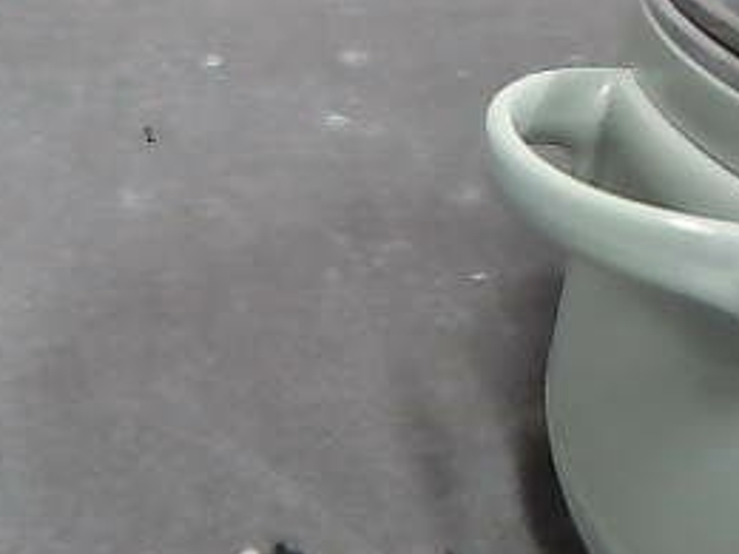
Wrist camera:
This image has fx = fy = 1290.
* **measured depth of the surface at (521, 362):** 379 mm
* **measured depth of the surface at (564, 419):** 287 mm
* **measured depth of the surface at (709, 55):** 222 mm
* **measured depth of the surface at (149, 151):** 495 mm
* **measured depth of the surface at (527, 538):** 313 mm
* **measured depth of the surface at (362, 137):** 513 mm
